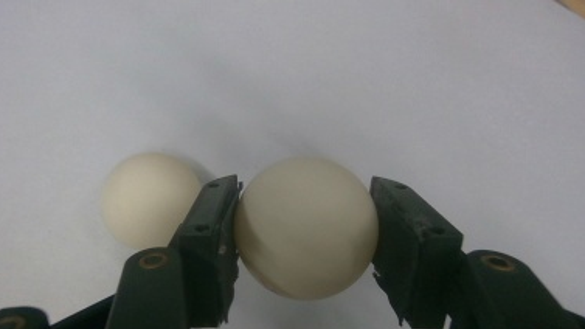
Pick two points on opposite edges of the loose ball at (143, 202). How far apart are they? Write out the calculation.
Actual size ≈ 3.7 cm
Endpoints: (121, 240), (170, 156)
Size in pixels = √((170 - 121)² + (240 - 156)²) = 97 px
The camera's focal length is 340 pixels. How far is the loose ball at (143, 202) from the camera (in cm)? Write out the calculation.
Depth = focal length × actual size / size in pixels = 340 × 3.7 / 97 = 13.0 cm
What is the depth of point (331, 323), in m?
0.149
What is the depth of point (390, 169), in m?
0.175
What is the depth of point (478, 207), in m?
0.173
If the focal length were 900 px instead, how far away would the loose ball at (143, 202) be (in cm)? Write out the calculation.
Depth = focal length × actual size / size in pixels = 900 × 3.7 / 97 = 34.3 cm
